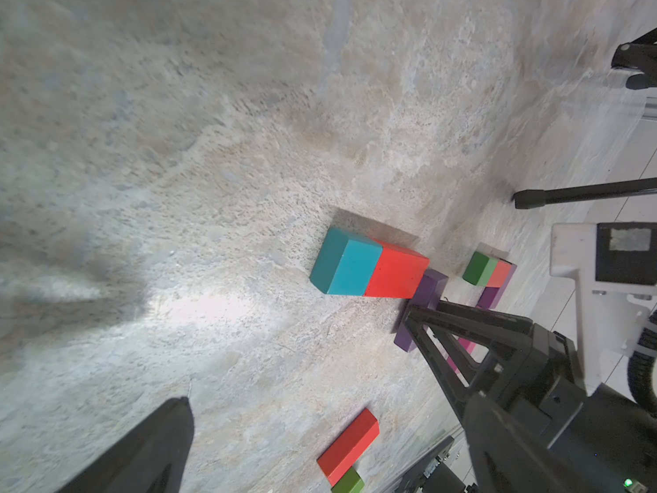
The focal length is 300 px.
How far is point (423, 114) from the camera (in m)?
0.160
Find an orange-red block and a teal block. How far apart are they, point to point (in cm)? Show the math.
Orange-red block: pixel (401, 265), depth ≈ 17.9 cm
Teal block: pixel (343, 269), depth ≈ 14.4 cm
Gap across the image ≈ 3.7 cm
Depth gap = 17.9 - 14.4 = 3.5 cm
Straight-line distance = sqrt(gap across the image^2 + depth gap^2) = sqrt(3.7^2 + 3.5^2) = 5.1 cm
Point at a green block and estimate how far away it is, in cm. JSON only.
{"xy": [481, 265], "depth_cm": 28.6}
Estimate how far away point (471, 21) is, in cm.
15.5
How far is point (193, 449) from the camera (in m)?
0.147
